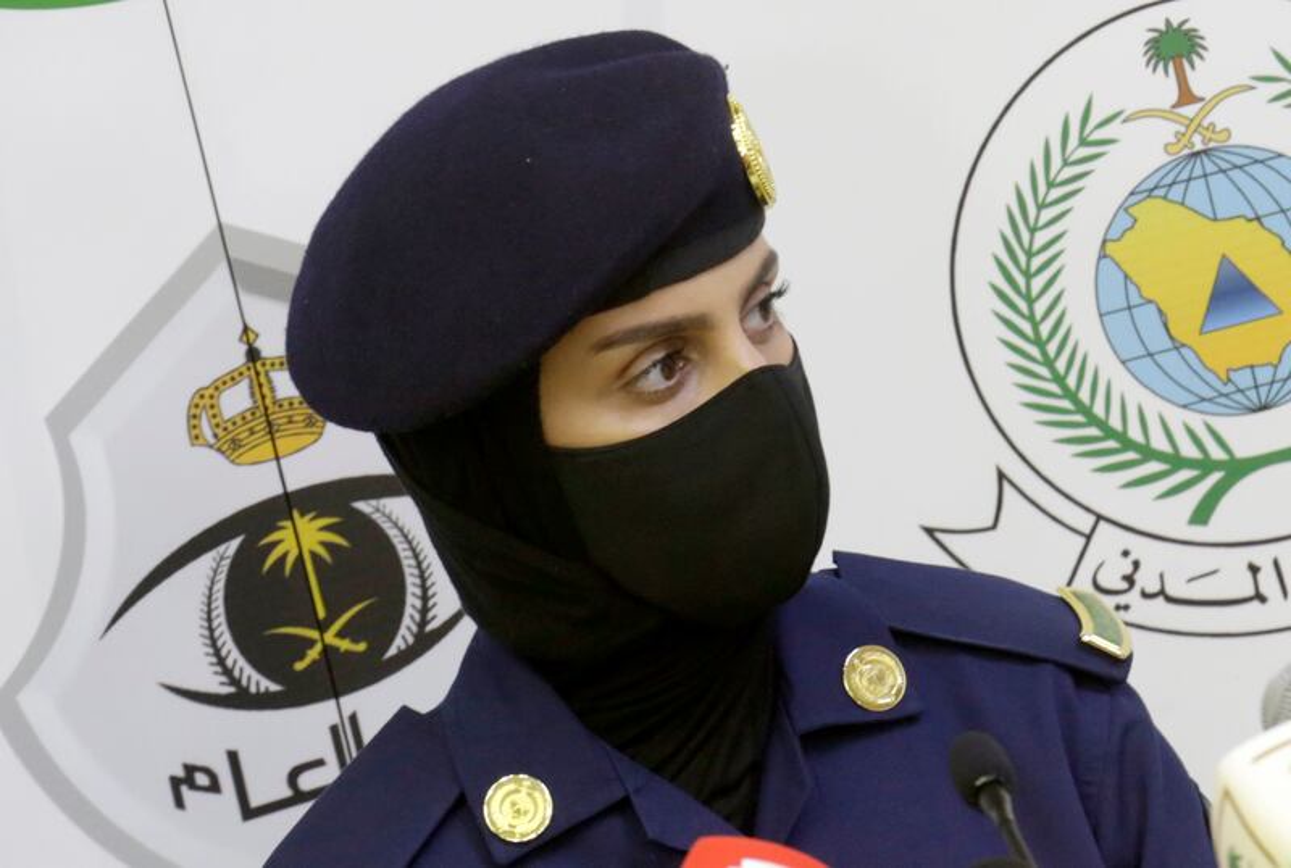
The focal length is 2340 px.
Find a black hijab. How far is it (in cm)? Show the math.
Pixel: (584, 609)
Opposite edges: (423, 428), (756, 809)
Apparent size = sqrt((756 - 423)**2 + (809 - 428)**2) = 506 px
Real size ~ 21.8 cm
Depth = focal length * real size / apparent size = 2340 * 21.8 / 506 = 100.8 cm
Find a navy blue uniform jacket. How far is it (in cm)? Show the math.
Pixel: (804, 759)
Opposite edges: (320, 797), (1146, 720)
Apparent size = sqrt((1146 - 320)**2 + (797 - 720)**2) = 830 px
Real size ~ 36.2 cm
Depth = focal length * real size / apparent size = 2340 * 36.2 / 830 = 102.1 cm
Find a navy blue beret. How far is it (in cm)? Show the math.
Pixel: (515, 220)
Opposite edges: (292, 365), (723, 89)
Apparent size = sqrt((723 - 292)**2 + (365 - 89)**2) = 512 px
Real size ~ 20.9 cm
Depth = focal length * real size / apparent size = 2340 * 20.9 / 512 = 95.5 cm
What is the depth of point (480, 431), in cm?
99.4
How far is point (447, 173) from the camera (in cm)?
94.8
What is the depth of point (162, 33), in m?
1.239
